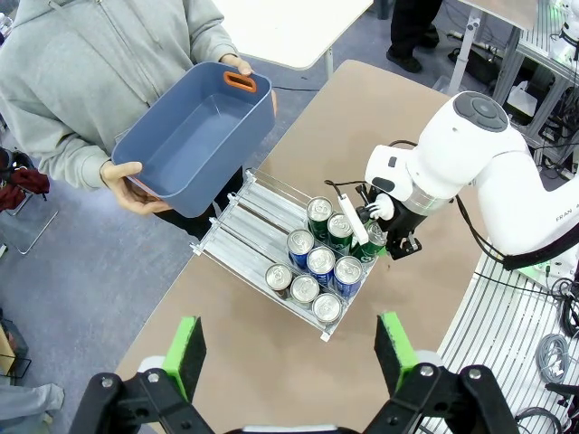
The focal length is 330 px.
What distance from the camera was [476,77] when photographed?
2.03 m

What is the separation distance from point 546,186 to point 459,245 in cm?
157.1

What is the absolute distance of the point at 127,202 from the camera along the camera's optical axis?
51.7 centimetres

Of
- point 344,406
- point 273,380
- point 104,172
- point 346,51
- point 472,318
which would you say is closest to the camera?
point 104,172

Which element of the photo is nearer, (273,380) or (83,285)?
(273,380)

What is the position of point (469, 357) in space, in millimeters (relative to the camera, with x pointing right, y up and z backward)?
(462, -357, -701)

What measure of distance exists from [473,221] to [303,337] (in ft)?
1.60

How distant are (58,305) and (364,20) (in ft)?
10.64

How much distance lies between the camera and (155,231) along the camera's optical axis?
6.035 ft

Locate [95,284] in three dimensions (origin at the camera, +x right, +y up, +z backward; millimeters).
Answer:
(-1213, -401, -1736)

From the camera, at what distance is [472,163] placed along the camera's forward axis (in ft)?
1.09

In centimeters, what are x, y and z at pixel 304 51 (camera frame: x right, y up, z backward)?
(4.5, 58.4, -102.6)

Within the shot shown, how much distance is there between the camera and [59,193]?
2094 mm

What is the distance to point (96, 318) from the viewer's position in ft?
5.39

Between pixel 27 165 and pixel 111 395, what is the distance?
263.4 centimetres

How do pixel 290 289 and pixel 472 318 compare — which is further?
pixel 472 318

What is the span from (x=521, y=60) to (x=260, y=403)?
1816mm

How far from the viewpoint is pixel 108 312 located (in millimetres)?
1654

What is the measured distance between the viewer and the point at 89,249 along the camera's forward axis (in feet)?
6.06

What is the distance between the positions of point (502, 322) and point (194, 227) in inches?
40.54

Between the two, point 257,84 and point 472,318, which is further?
point 472,318

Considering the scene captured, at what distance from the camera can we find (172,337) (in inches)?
27.23

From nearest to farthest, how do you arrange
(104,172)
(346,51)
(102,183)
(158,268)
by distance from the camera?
(104,172), (102,183), (158,268), (346,51)
